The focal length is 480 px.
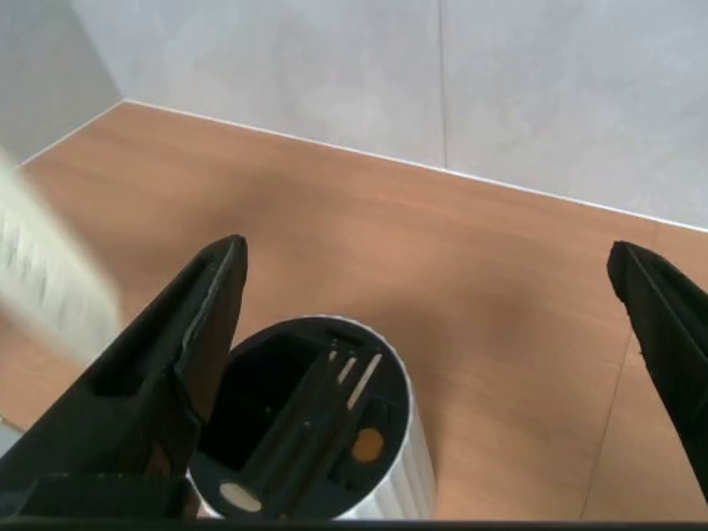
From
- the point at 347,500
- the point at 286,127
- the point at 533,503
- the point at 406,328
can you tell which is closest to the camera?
the point at 347,500

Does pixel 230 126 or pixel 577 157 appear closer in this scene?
pixel 577 157

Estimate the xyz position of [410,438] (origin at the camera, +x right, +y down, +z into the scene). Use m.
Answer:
(0.034, 0.103, 0.285)

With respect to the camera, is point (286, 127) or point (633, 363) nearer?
point (633, 363)

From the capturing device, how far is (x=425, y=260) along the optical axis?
675mm

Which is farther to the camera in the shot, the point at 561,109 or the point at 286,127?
the point at 286,127

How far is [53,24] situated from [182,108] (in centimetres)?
26.5

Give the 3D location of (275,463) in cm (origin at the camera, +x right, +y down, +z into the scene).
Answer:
(-4.5, 11.4, 28.3)

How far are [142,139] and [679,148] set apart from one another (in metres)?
0.985

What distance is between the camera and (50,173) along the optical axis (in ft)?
3.389

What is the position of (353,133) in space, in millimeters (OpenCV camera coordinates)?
(0, -234, 855)

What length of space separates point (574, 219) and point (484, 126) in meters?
0.187

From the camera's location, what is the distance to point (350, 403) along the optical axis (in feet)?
1.000

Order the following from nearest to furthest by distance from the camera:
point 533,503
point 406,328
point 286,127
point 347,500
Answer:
point 347,500, point 533,503, point 406,328, point 286,127

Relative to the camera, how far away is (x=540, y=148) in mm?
669

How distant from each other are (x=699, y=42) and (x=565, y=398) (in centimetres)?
40.5

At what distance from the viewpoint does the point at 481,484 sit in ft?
1.508

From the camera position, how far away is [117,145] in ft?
3.478

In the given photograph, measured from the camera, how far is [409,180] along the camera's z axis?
31.71 inches

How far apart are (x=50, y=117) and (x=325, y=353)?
998 mm

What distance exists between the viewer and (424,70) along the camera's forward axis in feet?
2.234

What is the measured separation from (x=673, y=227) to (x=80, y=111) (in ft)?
3.776

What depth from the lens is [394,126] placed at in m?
0.787
